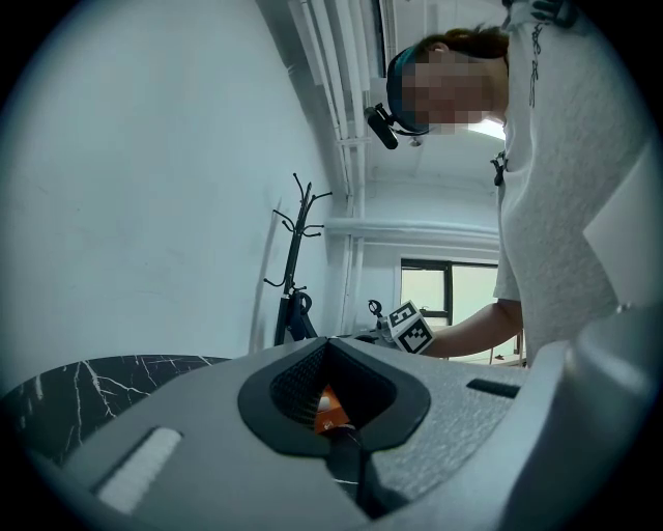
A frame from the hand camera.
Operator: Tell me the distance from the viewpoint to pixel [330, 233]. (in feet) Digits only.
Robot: 7.9
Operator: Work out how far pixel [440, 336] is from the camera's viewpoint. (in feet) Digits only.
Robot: 0.8
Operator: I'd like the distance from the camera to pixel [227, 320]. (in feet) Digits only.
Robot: 2.1
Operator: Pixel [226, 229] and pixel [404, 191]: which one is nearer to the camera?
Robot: pixel [226, 229]
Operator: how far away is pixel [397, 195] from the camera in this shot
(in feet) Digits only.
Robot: 8.0
